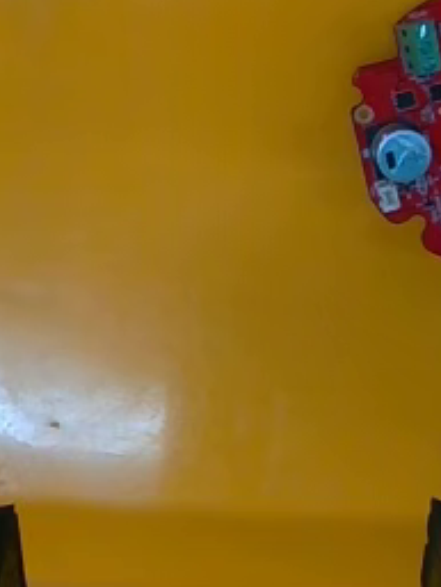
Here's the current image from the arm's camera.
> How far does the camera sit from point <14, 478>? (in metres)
approx. 0.355 m
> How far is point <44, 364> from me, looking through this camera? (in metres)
approx. 0.331 m
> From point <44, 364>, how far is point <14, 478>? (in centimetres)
approx. 5.2 cm
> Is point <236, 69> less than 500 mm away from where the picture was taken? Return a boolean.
true
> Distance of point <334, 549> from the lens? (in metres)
approx. 0.368 m
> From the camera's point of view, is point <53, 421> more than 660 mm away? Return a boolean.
false
